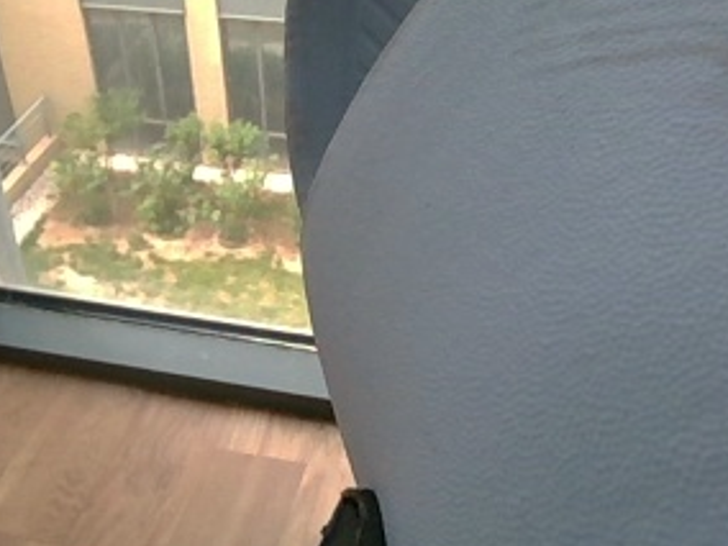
- the surface at (447, 431) ↔ the surface at (34, 367) distance: 117.1 centimetres
- depth of the surface at (193, 372): 113.9 centimetres
- distance camera to the surface at (34, 367): 118.1 centimetres
- range the surface at (360, 296) to the surface at (662, 188): 3.7 centimetres
- the surface at (565, 319) depth value: 7.6 centimetres
